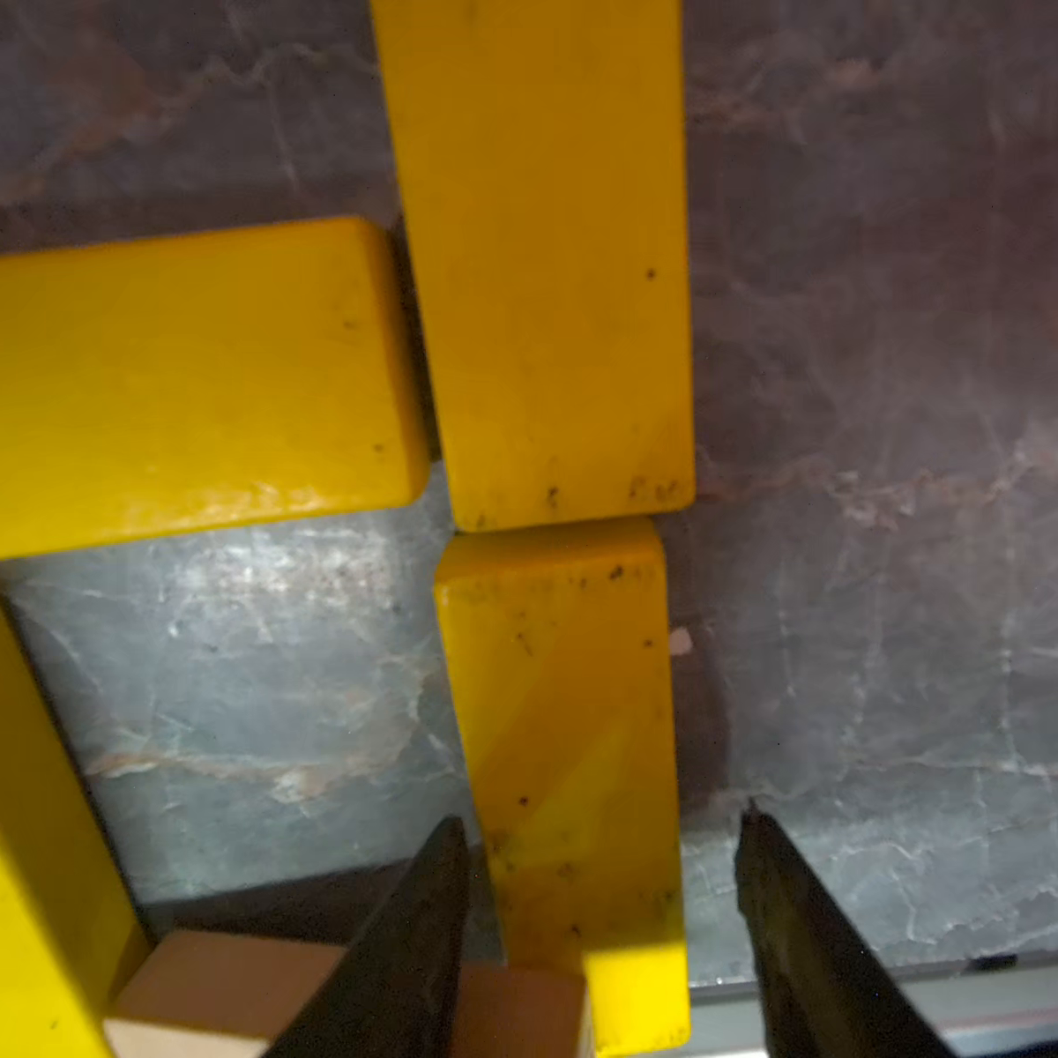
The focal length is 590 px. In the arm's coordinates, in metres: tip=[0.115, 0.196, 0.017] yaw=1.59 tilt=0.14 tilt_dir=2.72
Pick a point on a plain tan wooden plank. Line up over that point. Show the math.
Plain tan wooden plank: pixel (219, 984)
Spot straight below the gripper: (604, 856)
Offset right in the picture ~ -0.062 m
Offset up in the picture ~ -0.020 m
Picture right, in the arm's axes = (cos(yaw), sin(yaw)) = (cos(1.59), sin(1.59)) = (-0.019, 1.000)
Picture up, in the arm's axes = (-sin(yaw), cos(yaw)) = (-1.000, -0.019)
Move = offset right * picture right + offset up * picture up = -0.062 * (-0.019, 1.000) + (-0.020) * (-1.000, -0.019) = (0.021, -0.062) m
Target = tip + move = (0.115, 0.196) + (0.021, -0.062) = (0.136, 0.134) m
Length of the move = sqrt(0.021**2 + (-0.062)**2) = 0.065 m
Already lined up (within 0.02 m)? 0.065 >= 0.02, so no
